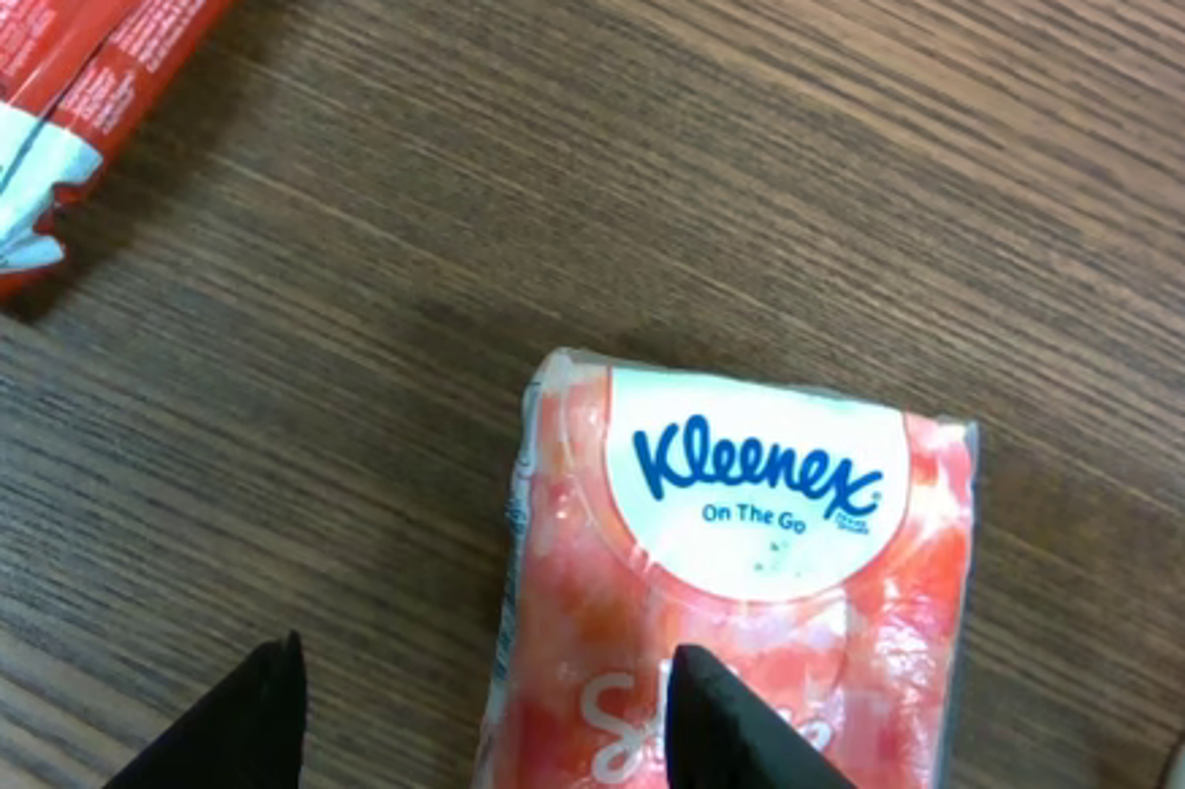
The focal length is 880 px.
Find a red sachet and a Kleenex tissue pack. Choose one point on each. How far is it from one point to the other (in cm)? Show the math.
Red sachet: pixel (63, 69), depth: about 11.3 cm
Kleenex tissue pack: pixel (752, 611), depth: about 10.0 cm
Offset in the image plane: about 10.8 cm
Depth offset = 11.3 - 10.0 = 1.3 cm
Straight-line distance = sqrt(offset in the image plane^2 + depth offset^2) = sqrt(10.8^2 + 1.3^2) = 10.9 cm
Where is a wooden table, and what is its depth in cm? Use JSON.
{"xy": [928, 126], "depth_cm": 13.4}
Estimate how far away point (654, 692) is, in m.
0.099
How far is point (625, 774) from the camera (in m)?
0.100
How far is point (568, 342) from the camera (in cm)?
13.0
